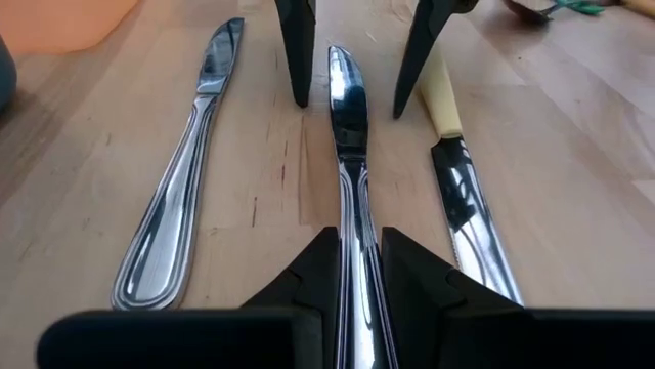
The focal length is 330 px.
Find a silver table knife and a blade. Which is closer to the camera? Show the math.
Silver table knife: at (474, 235), depth ~ 10.9 cm
Blade: at (219, 57), depth ~ 17.0 cm
Comparison: 10.9 < 17.0
Closer to the camera: silver table knife
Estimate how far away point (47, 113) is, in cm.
14.4
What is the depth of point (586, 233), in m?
0.115
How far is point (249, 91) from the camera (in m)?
0.161
